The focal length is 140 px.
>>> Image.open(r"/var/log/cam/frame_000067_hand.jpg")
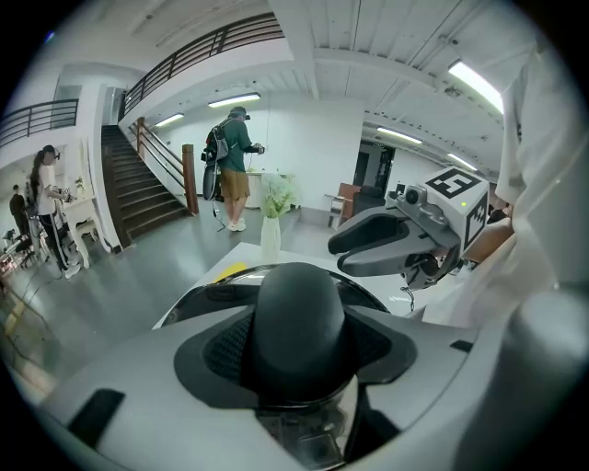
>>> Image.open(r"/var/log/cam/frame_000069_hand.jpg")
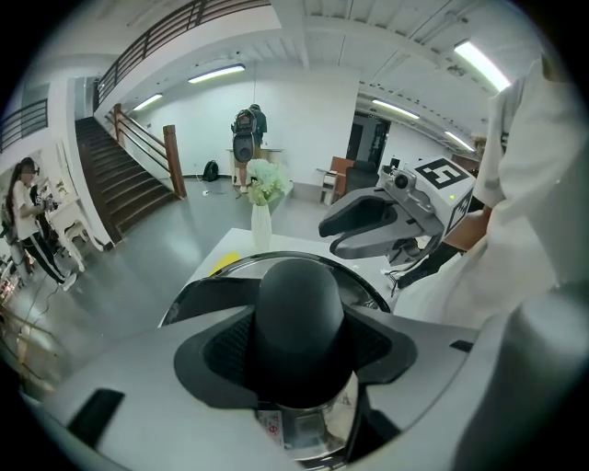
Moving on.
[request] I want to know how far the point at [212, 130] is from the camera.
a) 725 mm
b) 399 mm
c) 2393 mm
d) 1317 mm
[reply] c
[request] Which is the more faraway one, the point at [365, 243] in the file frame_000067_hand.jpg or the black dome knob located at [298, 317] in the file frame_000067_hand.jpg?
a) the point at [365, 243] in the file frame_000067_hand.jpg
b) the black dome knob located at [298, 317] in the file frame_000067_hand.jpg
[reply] a
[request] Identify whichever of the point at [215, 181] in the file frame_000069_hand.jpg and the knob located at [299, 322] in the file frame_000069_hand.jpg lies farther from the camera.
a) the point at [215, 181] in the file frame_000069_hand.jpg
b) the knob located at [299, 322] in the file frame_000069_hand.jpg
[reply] a
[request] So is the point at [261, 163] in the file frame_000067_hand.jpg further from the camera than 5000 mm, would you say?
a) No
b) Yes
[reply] a
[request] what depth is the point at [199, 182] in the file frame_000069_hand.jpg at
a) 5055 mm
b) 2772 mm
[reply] b
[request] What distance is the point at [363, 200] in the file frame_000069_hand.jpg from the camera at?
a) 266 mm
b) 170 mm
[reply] b
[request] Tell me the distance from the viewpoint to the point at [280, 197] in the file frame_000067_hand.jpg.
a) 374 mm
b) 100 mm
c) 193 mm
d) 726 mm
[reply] a
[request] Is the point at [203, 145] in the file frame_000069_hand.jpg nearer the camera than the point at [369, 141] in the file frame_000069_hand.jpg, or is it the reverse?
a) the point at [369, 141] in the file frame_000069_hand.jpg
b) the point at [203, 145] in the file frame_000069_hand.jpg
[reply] b
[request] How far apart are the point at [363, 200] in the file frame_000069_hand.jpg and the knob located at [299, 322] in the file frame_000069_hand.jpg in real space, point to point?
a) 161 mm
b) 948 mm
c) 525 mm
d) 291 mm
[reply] a
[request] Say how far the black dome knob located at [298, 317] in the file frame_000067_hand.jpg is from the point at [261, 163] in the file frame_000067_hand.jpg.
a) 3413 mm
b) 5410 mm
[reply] a
